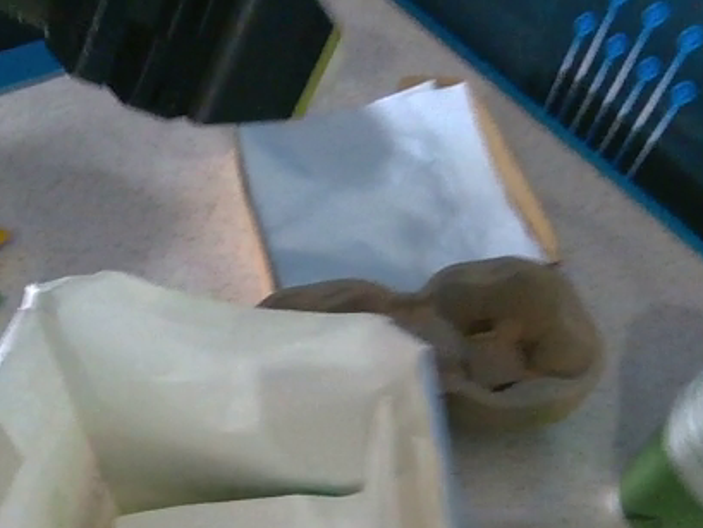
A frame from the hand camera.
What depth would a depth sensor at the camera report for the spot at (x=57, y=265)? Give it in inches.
roughly 19.6 in
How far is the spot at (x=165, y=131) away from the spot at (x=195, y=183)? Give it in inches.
roughly 2.8 in
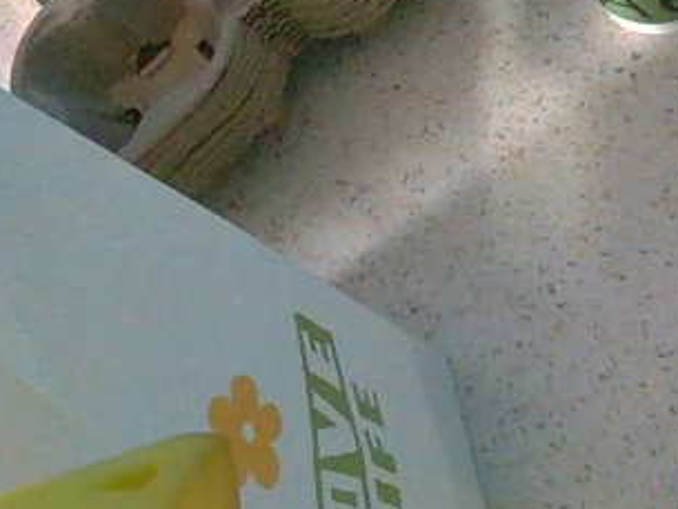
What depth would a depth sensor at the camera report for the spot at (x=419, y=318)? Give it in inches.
roughly 14.4 in
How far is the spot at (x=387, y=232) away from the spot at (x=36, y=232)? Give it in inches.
roughly 9.5 in
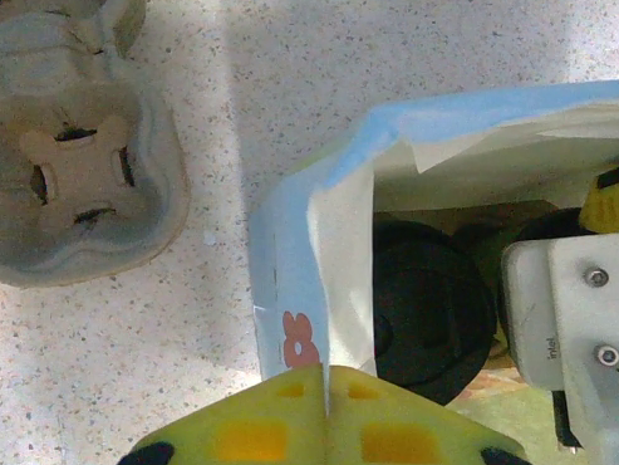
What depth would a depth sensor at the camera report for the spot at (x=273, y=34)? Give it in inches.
roughly 12.7 in
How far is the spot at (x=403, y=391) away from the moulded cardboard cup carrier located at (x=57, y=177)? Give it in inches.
roughly 9.7 in
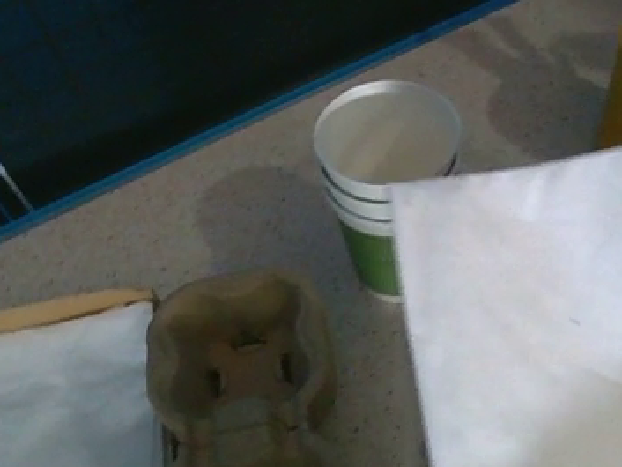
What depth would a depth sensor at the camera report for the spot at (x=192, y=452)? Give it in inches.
roughly 14.9 in
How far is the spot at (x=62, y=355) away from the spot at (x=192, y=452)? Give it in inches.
roughly 5.8 in
